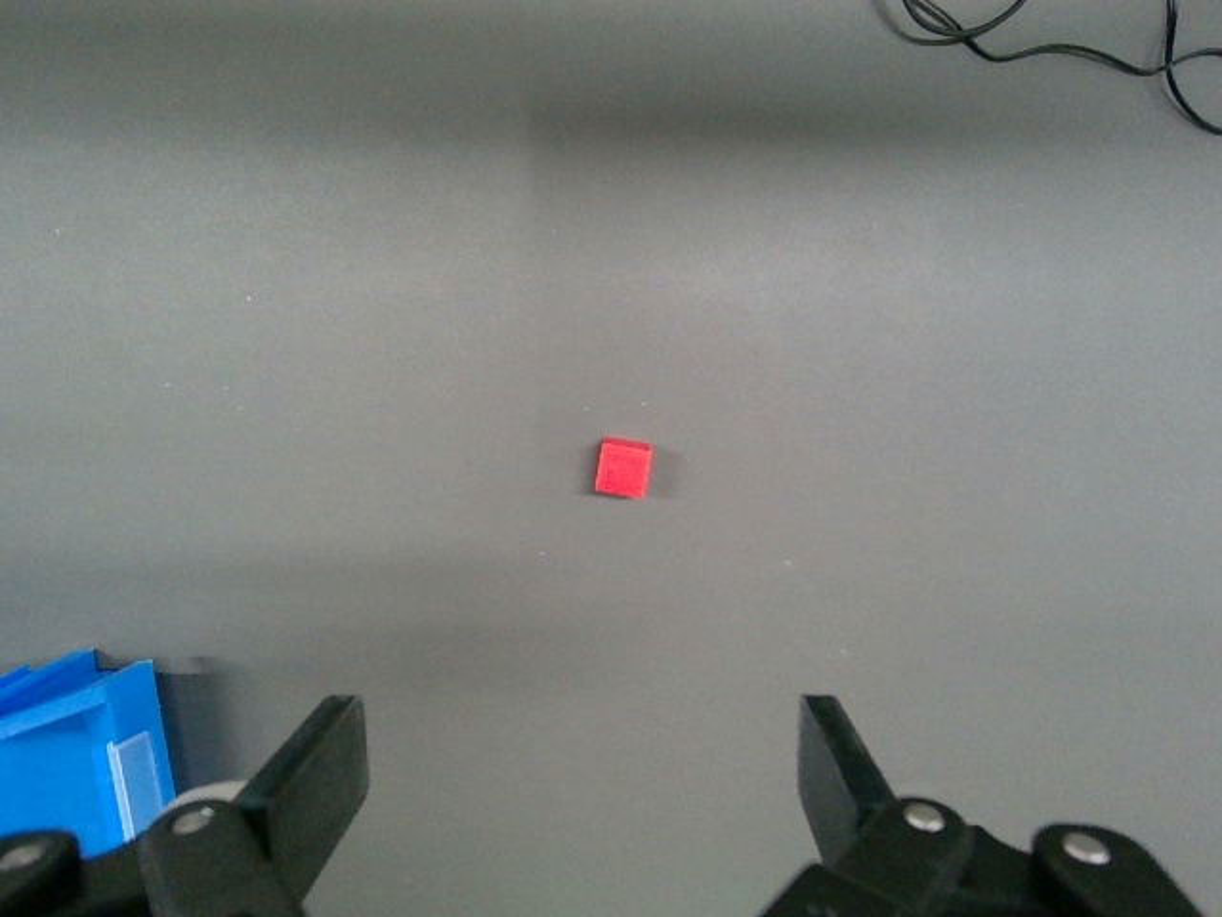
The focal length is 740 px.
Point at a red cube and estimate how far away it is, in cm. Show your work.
Pixel: (625, 459)
Endpoints: (619, 496), (628, 442)
Size in pixels = √((628 − 619)² + (496 − 442)²) = 55 px
Actual size ≈ 4.1 cm
Distance from the camera = focal length × actual size / size in pixels = 740 × 4.1 / 55 = 55.2 cm
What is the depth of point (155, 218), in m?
0.543
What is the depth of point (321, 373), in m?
0.558
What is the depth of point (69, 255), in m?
0.547
